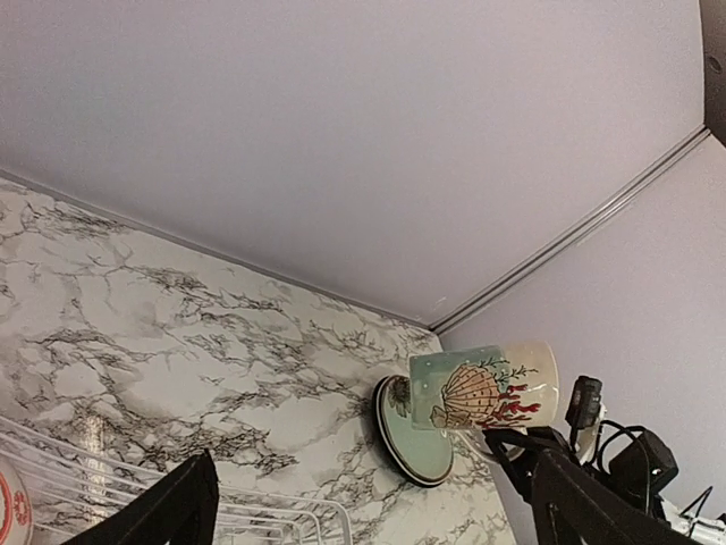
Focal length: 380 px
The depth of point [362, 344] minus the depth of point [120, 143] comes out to 13.7 inches.
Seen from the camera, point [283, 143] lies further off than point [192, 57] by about 5.3 inches.
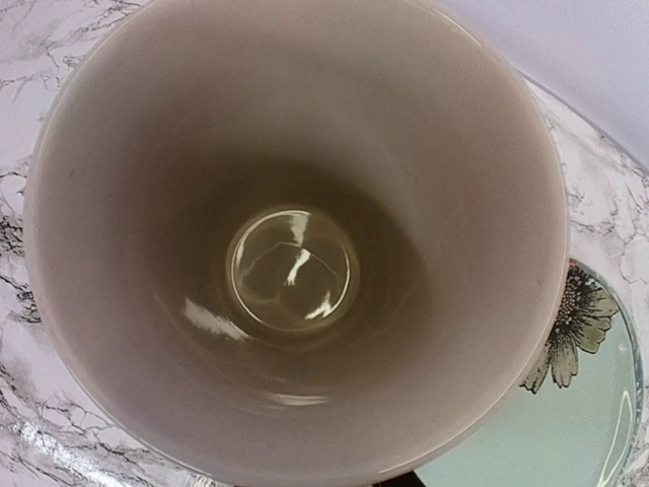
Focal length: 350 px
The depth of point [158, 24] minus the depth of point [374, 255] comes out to -3.1 inches.
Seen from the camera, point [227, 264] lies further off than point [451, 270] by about 2.4 inches.
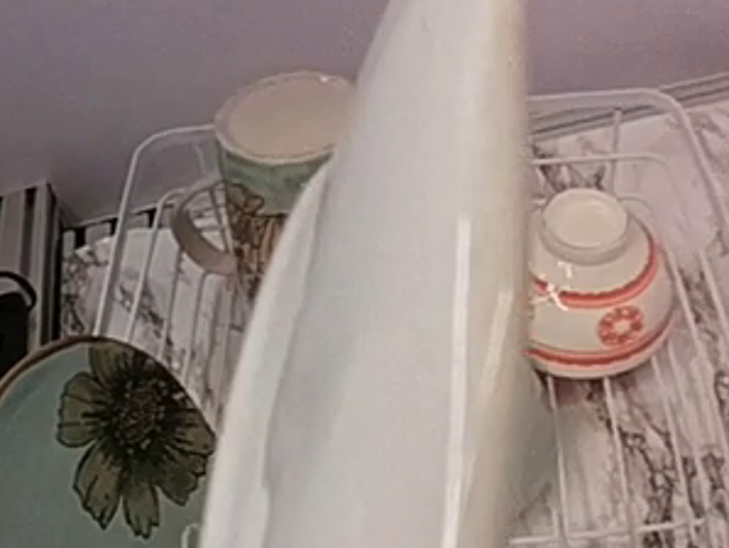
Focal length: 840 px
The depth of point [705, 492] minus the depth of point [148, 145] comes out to -8.3 inches.
